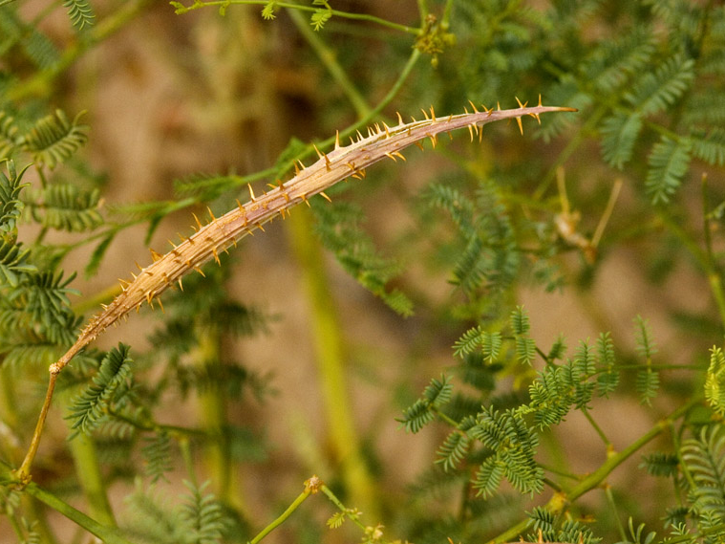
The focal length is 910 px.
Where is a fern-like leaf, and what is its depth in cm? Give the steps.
Position in the image: (100, 392)
Endpoints: (72, 437), (128, 347)
Apparent span = √((128 - 72)² + (437 - 347)²) = 106 px
True span ≈ 1.5 cm
Distance from the camera = focal length × true span / apparent span = 910 × 1.5 / 106 = 12.9 cm
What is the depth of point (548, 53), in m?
0.161
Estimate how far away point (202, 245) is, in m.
0.129
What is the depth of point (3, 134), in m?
0.137
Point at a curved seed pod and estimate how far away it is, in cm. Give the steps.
Position in the image: (278, 206)
Endpoints: (18, 470), (565, 107)
Apparent span = √((565 - 18)² + (470 - 107)²) = 656 px
True span ≈ 9.4 cm
Distance from the camera = focal length × true span / apparent span = 910 × 9.4 / 656 = 13.0 cm
